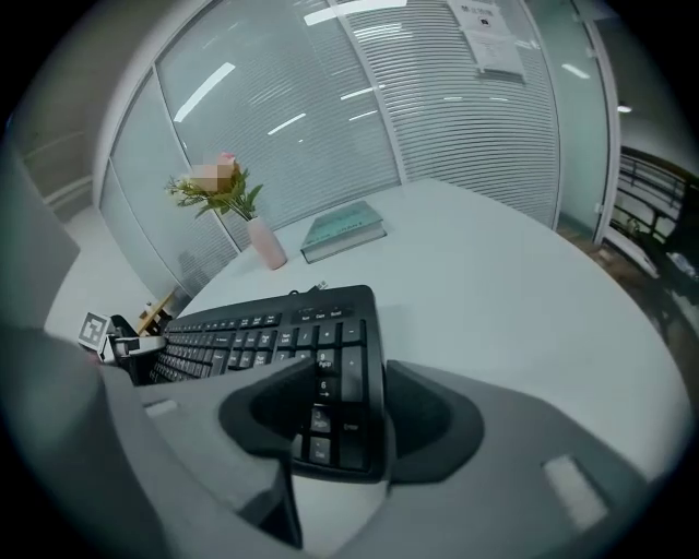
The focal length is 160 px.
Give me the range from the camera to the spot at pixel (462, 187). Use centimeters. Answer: 70.1
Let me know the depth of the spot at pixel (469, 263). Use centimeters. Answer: 18.6
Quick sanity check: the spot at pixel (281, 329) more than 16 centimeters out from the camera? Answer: No.
